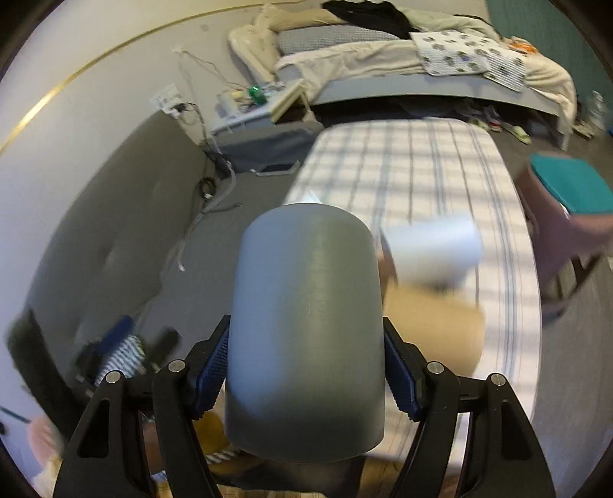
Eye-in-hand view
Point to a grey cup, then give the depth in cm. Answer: (x=307, y=330), 8.2 cm
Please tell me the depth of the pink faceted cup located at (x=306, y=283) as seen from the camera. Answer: can't see any pink faceted cup
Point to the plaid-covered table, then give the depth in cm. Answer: (x=422, y=169), 33.9 cm
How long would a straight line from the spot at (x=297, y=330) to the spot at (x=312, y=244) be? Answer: 3.3 cm
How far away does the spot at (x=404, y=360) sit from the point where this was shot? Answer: 8.0 cm
